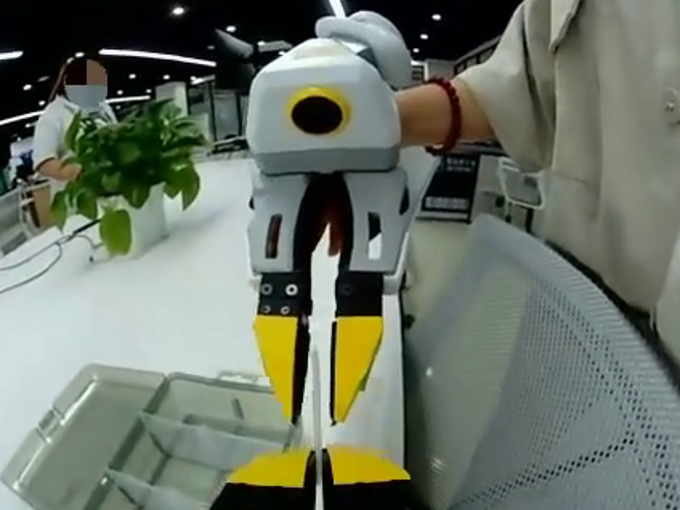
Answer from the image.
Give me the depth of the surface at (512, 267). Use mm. Maybe 240 mm.
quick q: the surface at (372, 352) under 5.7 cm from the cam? No.
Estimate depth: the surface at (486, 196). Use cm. Around 289.4 cm.
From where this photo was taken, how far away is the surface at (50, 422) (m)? That's 0.191 m.
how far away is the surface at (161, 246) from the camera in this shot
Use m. I'd estimate 0.640 m.
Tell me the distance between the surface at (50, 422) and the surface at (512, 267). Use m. Best guess: 0.420 m.
